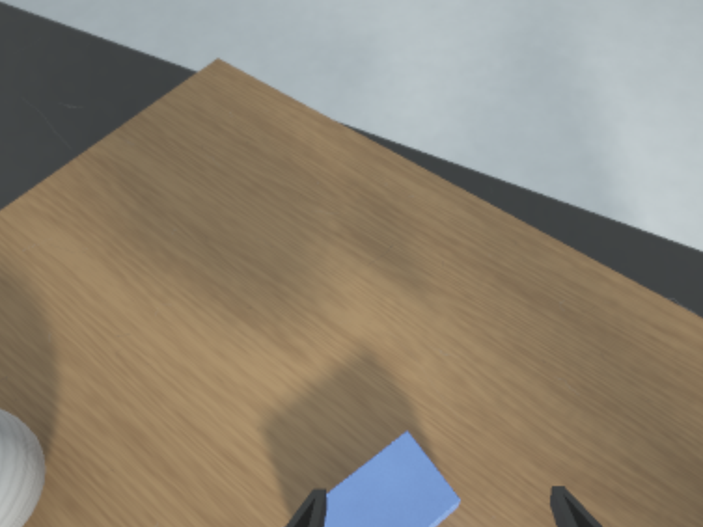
Q1. From the camera's point of view, which is nearer: the point at (133, 291) or the block located at (379, 520)?
A1. The block located at (379, 520).

Q2. From this vantage point, how far off is the point at (362, 472)? No need to be exact.
A2. 199 mm.

Q3. From the camera's viewpoint, is the point at (75, 503) closer in than the point at (220, 250)? (Y/N)
A3. Y.

